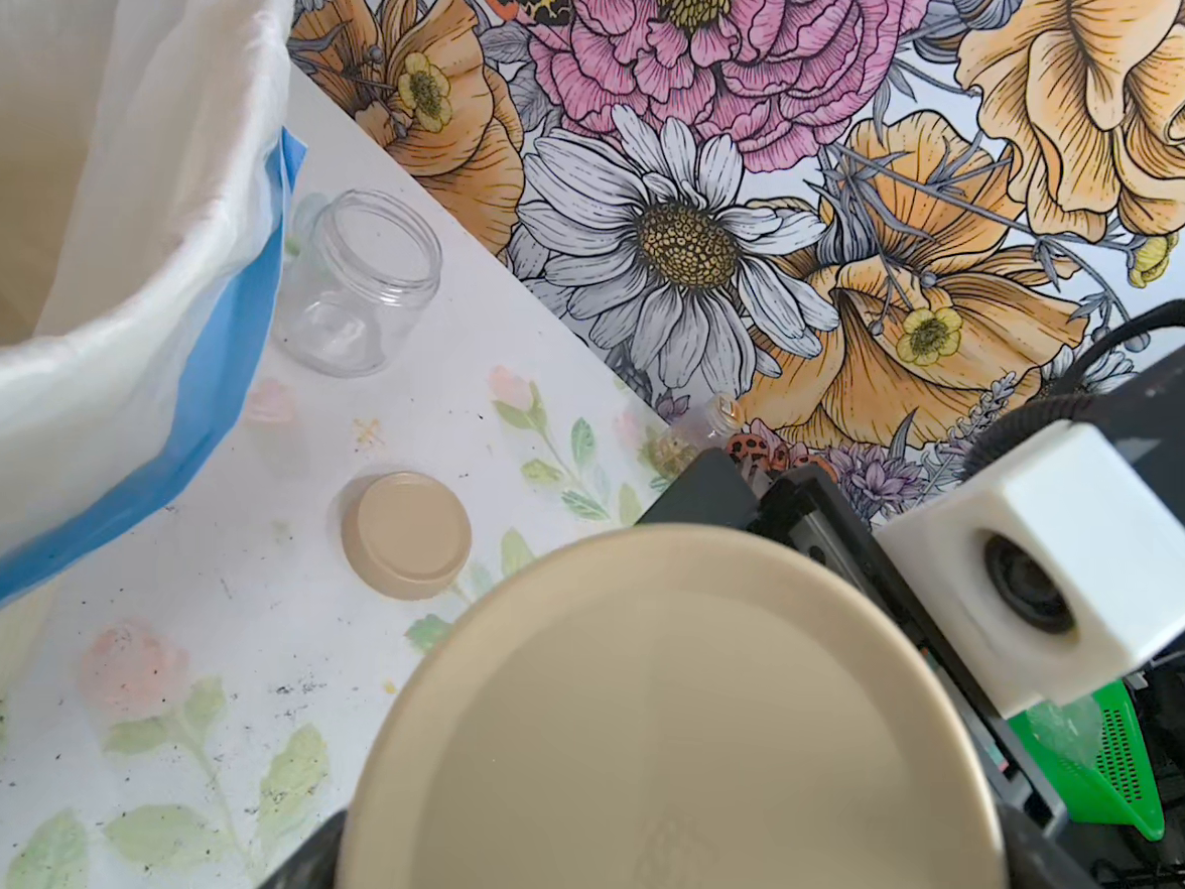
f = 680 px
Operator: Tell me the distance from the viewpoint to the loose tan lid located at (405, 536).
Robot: ~45.8cm
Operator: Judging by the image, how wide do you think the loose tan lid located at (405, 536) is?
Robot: ~8.5cm
